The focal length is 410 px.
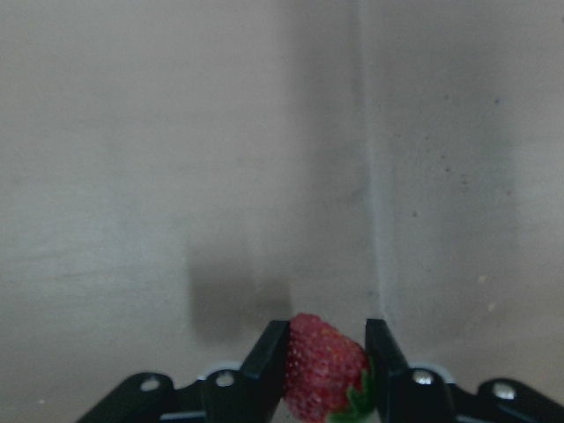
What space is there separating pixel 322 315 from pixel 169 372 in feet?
0.21

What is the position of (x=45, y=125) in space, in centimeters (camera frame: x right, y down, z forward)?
(-8.4, -2.9, 14.1)

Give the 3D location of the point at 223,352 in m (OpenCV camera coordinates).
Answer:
(-0.026, 0.056, 0.162)

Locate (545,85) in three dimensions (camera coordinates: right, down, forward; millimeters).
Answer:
(108, -54, 174)

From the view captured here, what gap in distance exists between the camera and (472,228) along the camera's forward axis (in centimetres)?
17.6

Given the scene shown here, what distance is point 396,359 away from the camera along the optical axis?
114mm

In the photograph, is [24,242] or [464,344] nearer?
[24,242]

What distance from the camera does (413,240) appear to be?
171 millimetres

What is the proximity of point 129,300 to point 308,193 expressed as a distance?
78 mm

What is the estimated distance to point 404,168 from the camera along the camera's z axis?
0.547 ft

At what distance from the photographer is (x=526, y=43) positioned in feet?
0.56

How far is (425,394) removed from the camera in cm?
9.8

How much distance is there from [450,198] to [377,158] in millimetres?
37

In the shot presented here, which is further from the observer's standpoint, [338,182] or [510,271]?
[510,271]

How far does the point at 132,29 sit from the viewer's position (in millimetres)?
142

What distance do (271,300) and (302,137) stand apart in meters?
0.06

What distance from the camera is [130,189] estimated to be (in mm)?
148

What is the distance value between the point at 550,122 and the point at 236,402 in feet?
0.56

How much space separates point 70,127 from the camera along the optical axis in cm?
14.2

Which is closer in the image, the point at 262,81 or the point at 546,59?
the point at 262,81
